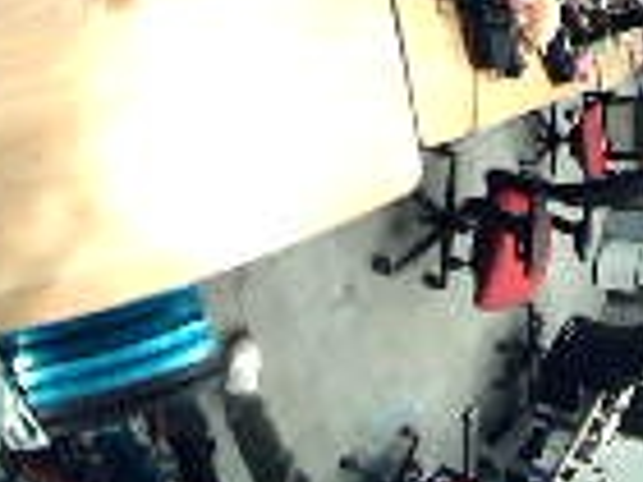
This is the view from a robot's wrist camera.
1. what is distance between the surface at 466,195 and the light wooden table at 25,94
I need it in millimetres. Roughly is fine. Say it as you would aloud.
one thousand eight hundred eighty-five millimetres
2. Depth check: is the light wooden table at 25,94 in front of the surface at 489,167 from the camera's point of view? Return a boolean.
true
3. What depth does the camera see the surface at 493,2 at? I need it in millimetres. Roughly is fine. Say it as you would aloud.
four hundred fifty-three millimetres
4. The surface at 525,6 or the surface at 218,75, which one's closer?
the surface at 218,75
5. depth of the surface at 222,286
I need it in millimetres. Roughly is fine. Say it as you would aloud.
one thousand one hundred fifty-seven millimetres
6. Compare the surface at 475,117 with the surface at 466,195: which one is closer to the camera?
the surface at 475,117
